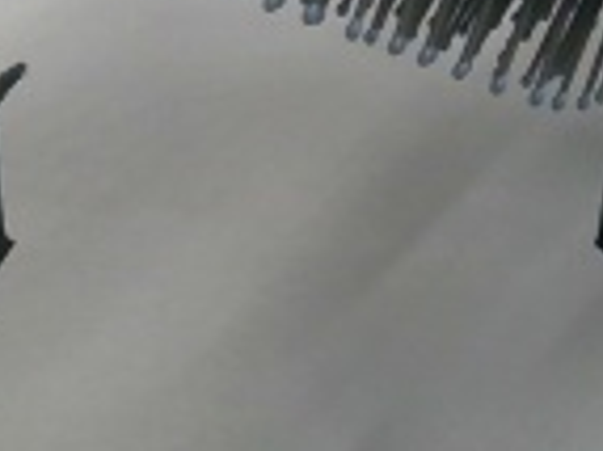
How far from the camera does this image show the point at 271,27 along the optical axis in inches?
9.67

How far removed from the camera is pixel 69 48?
22.7 centimetres

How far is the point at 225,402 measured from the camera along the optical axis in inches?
6.92

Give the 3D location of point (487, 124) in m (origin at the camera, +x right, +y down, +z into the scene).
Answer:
(0.047, -0.026, 0.236)

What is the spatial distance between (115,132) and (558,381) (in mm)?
112

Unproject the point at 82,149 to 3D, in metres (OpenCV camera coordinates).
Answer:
(-0.051, -0.018, 0.208)

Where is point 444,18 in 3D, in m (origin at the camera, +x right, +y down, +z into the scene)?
(0.020, -0.029, 0.128)

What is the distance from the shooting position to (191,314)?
0.19 m

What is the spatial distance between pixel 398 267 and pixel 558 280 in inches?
1.44

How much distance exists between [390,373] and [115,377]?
0.05 meters

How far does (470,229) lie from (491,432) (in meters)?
0.05

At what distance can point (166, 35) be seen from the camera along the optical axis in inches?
9.30

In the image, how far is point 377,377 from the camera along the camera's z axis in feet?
0.61

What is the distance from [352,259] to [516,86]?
7.8 centimetres

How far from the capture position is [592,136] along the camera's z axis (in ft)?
0.79

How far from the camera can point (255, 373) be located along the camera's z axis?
18.1 cm

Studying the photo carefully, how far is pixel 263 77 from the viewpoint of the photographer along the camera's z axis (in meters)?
0.23

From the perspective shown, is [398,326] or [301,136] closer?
[398,326]

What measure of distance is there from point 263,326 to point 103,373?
3.3 cm
